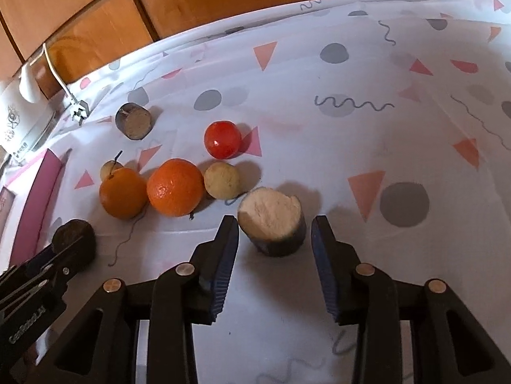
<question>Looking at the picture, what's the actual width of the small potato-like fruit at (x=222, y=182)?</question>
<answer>Just about 2.3 centimetres.</answer>
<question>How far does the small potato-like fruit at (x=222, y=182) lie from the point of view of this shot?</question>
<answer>It's about 14.8 centimetres away.</answer>
